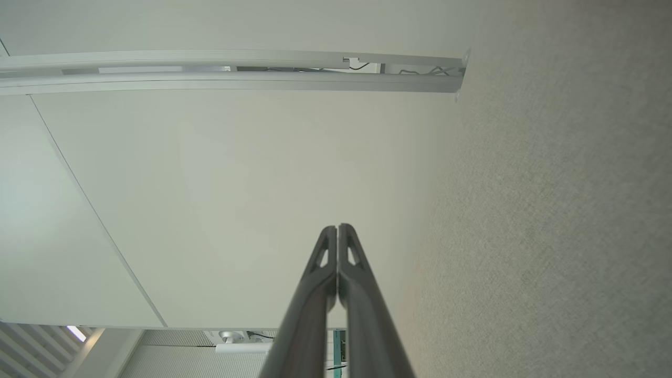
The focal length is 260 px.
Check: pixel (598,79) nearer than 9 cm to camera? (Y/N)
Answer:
N
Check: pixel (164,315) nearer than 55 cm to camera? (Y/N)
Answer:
N
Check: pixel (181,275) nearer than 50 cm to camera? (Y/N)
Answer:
N
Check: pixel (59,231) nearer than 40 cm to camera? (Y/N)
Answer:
N
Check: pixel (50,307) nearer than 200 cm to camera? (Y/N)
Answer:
Y
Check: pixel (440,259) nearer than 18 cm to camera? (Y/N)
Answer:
N
